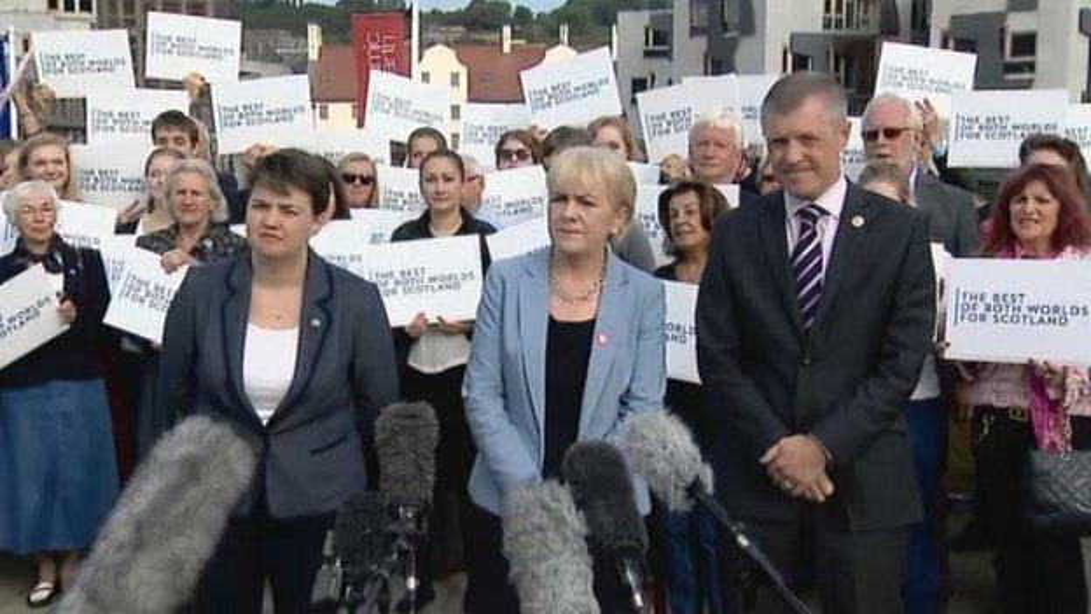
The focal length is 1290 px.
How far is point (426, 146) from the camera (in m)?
8.219
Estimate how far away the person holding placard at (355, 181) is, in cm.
775.8
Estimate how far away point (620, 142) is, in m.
7.879
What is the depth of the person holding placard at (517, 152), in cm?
831.2
